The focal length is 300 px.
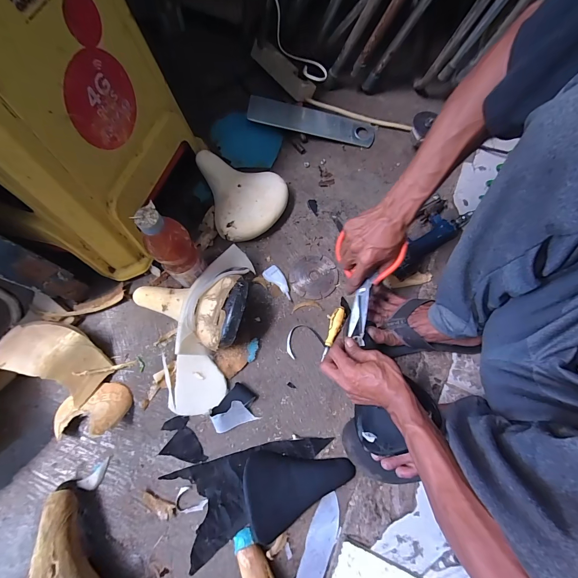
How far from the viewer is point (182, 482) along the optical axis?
50.2cm

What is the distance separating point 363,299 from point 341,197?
0.293 meters

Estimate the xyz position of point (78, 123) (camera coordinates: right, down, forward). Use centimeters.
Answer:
(-27.4, -21.5, 39.1)

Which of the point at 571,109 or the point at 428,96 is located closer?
the point at 571,109

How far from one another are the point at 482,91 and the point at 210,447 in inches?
25.63

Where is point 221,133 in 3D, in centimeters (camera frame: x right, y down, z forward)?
(-15.8, -36.5, 70.3)

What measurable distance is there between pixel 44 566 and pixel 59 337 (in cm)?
31.7

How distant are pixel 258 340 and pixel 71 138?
41.6 cm

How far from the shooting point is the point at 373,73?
2.447ft

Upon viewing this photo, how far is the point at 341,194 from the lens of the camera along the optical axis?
695mm

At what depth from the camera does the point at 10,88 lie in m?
0.312

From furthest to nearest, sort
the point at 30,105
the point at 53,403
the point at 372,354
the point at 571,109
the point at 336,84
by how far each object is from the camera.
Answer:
the point at 336,84 > the point at 53,403 > the point at 372,354 > the point at 30,105 > the point at 571,109

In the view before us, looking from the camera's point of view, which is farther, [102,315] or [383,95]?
[383,95]

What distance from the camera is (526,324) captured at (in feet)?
1.184

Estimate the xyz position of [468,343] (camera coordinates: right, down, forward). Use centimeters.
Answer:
(32.8, 9.9, 54.7)

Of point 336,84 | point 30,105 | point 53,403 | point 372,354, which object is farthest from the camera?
point 336,84

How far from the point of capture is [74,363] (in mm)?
509

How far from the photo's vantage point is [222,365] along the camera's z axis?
558 mm

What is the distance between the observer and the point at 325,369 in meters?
0.484

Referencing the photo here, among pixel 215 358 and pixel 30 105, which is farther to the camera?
pixel 215 358

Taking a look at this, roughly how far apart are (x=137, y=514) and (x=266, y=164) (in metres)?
0.739

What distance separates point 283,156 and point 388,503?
2.432ft

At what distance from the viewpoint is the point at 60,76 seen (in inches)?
13.88
